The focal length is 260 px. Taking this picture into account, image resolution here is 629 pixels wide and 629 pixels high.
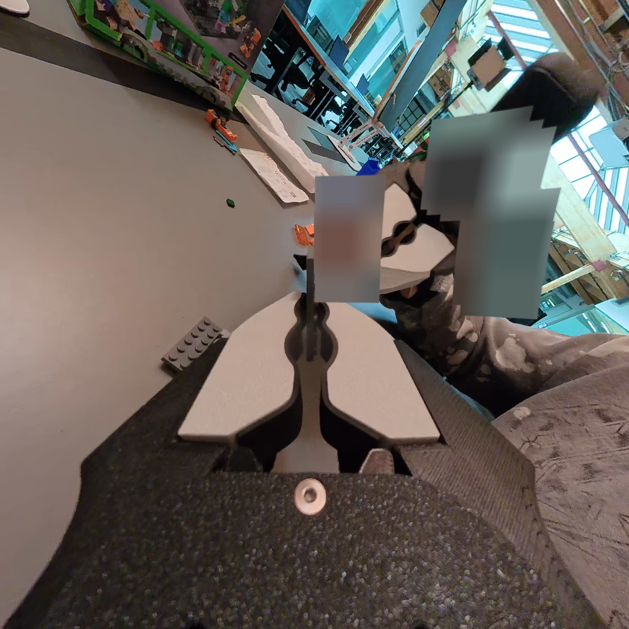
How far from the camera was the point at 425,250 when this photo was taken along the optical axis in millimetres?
170

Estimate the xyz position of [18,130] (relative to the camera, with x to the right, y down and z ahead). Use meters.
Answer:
(-0.193, -0.120, 0.172)

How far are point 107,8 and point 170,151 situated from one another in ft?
0.519

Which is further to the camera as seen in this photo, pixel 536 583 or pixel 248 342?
pixel 248 342

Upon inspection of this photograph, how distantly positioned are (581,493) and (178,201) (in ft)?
1.364

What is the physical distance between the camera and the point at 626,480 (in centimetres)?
19.9

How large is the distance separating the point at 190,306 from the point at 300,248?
198 mm

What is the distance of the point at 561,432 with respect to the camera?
0.821 ft

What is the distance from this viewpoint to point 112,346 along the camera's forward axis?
0.147 metres

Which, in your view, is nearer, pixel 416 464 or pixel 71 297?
pixel 416 464

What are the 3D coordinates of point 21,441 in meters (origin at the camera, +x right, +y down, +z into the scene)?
(-0.119, 0.052, 0.108)

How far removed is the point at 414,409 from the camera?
0.231ft

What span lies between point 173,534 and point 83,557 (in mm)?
16

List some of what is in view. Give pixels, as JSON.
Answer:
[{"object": "thin dark grey studded plate", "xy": [309, 282]}]

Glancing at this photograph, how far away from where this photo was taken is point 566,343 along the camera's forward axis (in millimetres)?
322

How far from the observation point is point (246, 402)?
0.233 ft

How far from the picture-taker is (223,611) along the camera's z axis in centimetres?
3.7

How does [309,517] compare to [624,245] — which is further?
[624,245]
